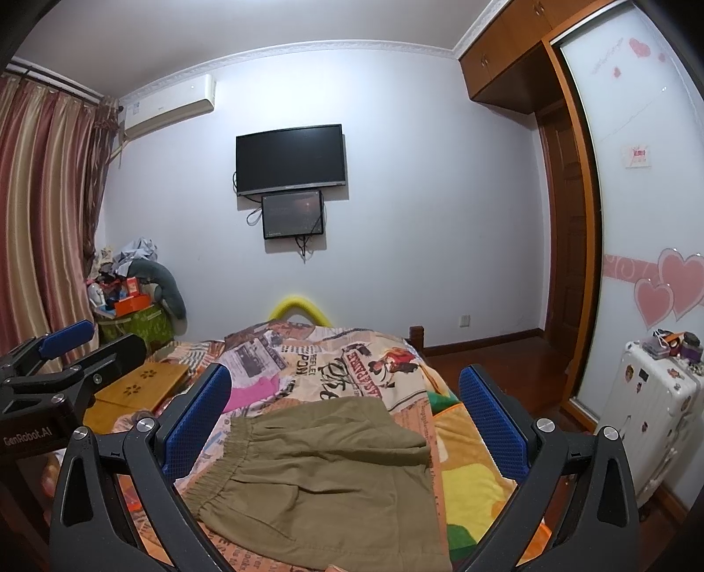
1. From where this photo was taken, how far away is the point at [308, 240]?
about 177.9cm
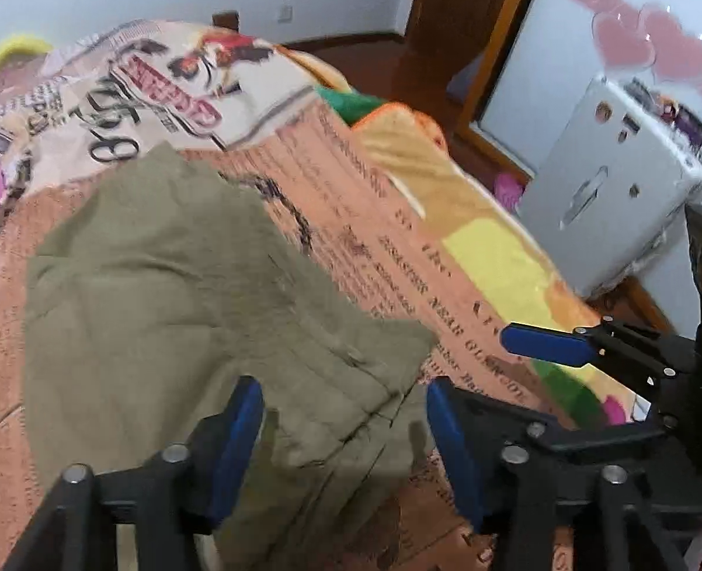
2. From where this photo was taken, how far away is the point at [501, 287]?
about 31.4cm
